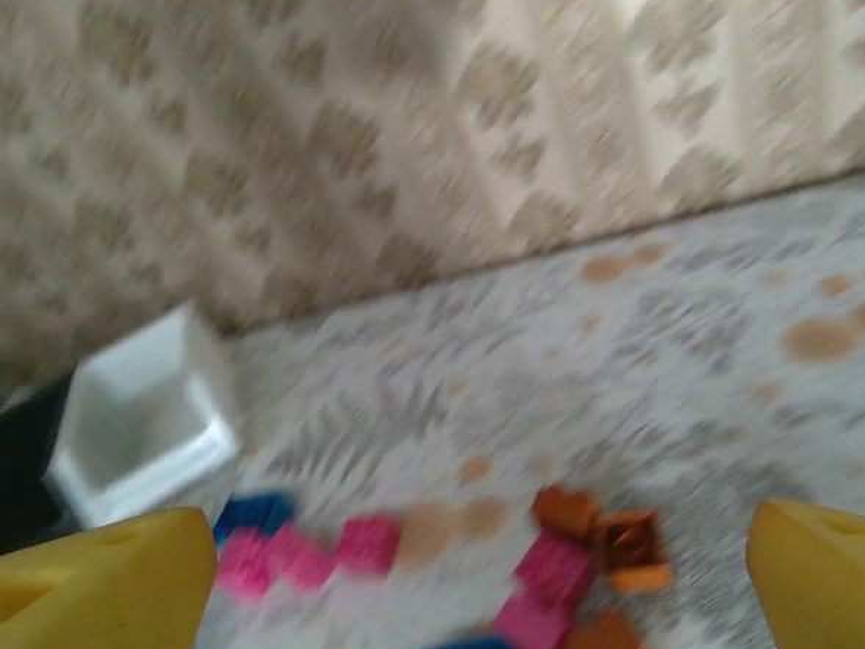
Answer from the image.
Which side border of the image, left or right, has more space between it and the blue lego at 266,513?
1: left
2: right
2
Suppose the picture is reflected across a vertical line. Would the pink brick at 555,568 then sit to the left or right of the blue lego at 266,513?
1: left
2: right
1
